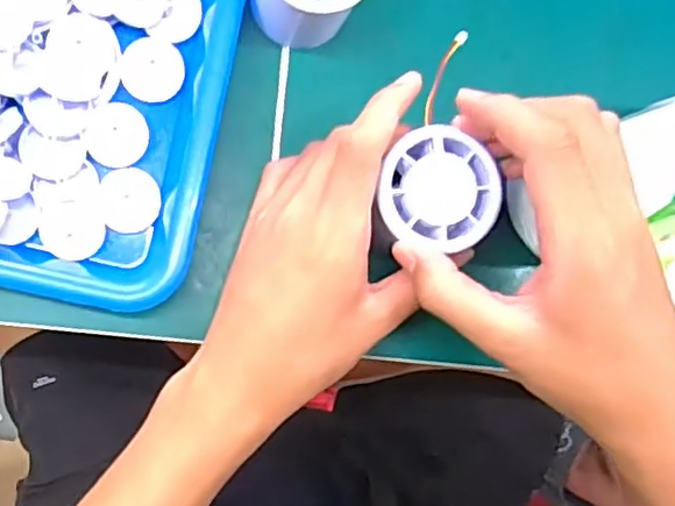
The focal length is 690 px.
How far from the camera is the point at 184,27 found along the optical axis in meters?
0.350

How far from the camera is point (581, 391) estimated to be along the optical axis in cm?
28.8

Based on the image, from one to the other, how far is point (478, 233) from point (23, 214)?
0.216 metres

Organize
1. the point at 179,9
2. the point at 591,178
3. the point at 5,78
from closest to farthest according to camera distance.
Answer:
1. the point at 591,178
2. the point at 5,78
3. the point at 179,9

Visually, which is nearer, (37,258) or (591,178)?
(591,178)

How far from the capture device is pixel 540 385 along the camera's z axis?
296 millimetres

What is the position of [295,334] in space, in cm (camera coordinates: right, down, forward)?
(-1.9, 3.6, 29.9)

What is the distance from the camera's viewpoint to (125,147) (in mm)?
337

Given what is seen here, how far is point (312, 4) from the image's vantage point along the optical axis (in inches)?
12.83

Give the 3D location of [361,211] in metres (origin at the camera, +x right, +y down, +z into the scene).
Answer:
(0.009, -0.017, 0.300)

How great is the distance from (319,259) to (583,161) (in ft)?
0.356

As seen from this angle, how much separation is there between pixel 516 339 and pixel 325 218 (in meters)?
0.093

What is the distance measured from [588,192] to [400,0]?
0.175 m

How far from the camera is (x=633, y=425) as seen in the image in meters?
0.287

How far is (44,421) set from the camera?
53.1cm

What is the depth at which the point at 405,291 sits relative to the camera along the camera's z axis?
32.2cm

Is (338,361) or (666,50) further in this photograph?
(666,50)

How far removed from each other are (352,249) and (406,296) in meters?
0.039

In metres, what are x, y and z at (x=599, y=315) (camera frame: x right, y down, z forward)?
(0.098, 0.025, 0.276)

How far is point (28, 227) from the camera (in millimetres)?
323

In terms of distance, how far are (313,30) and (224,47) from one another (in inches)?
2.21

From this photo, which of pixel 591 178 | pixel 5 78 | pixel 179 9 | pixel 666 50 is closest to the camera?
pixel 591 178
